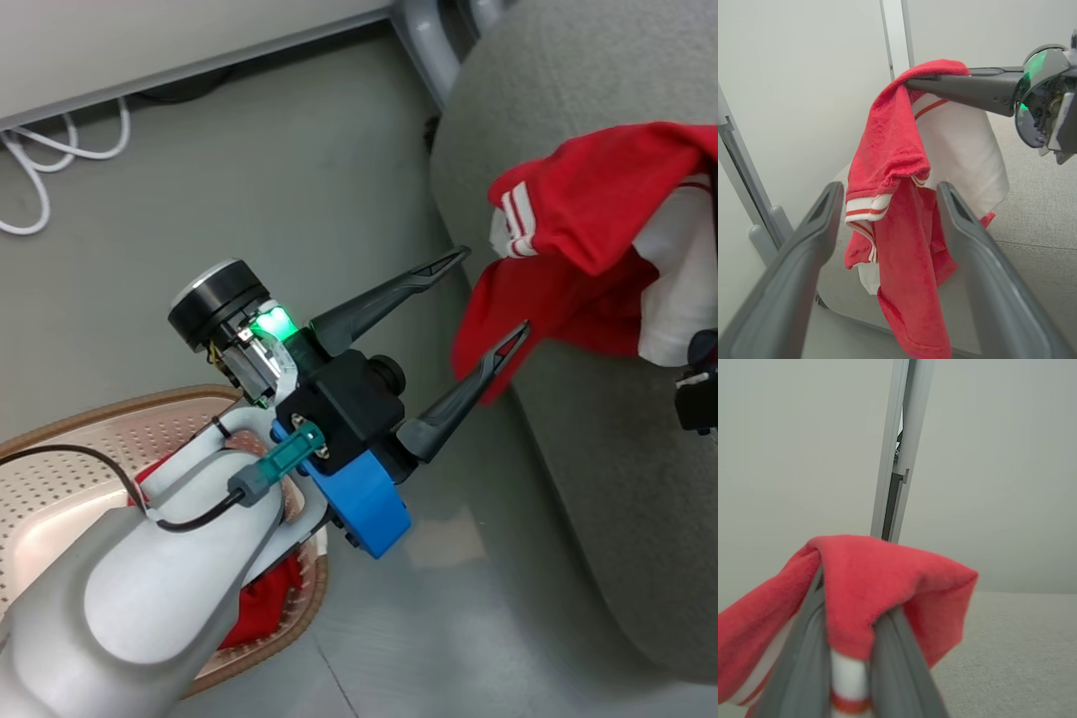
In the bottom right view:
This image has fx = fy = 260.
<question>camera to the point at (1024, 551) distance pls
A: 2.21 m
B: 0.47 m
C: 0.79 m
D: 1.32 m</question>
<answer>C: 0.79 m</answer>
<question>Now find how far the point at (964, 389) is from the point at (957, 519).
A: 0.15 m
B: 0.29 m</question>
<answer>B: 0.29 m</answer>
<question>Is the point at (957, 519) at less than 0.9 m from the camera?
A: Yes
B: No</question>
<answer>A: Yes</answer>
<question>Next: the point at (990, 561) or the point at (964, 389), which is closer to the camera?
A: the point at (964, 389)
B: the point at (990, 561)</question>
<answer>A: the point at (964, 389)</answer>
<question>What's the distance to the point at (903, 373) from the camera position?
A: 1.16 m
B: 0.50 m
C: 0.76 m
D: 0.33 m</question>
<answer>B: 0.50 m</answer>
<question>What's the camera's distance to the point at (999, 678)?
A: 1.57 m
B: 0.89 m
C: 0.50 m
D: 0.28 m</question>
<answer>D: 0.28 m</answer>
<question>How far off is the point at (871, 523) from whoever took this picture?
A: 0.44 m
B: 0.62 m</question>
<answer>B: 0.62 m</answer>
